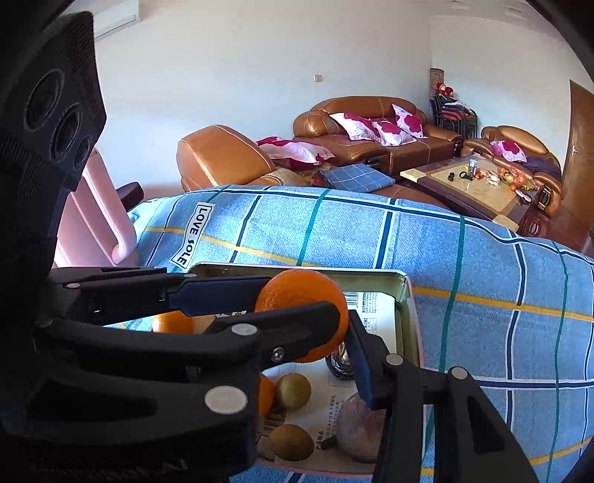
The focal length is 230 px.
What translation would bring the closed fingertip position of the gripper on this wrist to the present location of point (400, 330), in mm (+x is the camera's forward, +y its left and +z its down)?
(45, -85, 27)

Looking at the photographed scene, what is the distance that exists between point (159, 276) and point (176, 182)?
226.1 centimetres

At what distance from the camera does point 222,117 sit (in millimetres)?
1763

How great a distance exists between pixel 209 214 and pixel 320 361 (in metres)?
0.23

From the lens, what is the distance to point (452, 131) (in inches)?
88.75

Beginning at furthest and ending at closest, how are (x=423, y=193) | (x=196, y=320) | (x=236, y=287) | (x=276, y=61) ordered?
(x=276, y=61)
(x=423, y=193)
(x=196, y=320)
(x=236, y=287)

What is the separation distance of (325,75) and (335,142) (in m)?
1.07

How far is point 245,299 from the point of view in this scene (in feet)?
0.38

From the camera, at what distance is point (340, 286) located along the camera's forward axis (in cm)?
19.7

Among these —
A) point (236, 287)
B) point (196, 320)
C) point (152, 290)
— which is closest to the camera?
point (152, 290)

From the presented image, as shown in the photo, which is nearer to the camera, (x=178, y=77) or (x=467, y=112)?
(x=178, y=77)

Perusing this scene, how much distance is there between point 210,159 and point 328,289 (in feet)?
3.19

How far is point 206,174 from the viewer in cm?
86.0

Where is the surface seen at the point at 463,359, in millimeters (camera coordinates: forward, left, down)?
(142, -140, 88)

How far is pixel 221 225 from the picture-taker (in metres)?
0.27

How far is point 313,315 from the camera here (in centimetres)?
8.1

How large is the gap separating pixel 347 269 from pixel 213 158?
3.034 ft

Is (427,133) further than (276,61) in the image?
Yes

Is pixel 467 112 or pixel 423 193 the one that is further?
pixel 467 112

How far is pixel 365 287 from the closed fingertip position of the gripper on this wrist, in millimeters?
86

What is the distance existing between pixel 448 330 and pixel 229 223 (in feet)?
0.87

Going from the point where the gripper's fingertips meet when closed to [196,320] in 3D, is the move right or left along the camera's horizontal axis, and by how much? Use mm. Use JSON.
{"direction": "left", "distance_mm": 82}

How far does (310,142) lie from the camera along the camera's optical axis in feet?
6.02

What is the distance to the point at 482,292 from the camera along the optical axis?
0.521ft

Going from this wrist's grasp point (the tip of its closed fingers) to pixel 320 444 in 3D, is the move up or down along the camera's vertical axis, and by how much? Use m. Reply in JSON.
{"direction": "down", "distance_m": 0.092}

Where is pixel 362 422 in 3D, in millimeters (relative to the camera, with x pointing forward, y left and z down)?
(92, -33, 86)

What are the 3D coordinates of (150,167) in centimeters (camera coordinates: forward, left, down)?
(169.9, 139.6, -83.7)
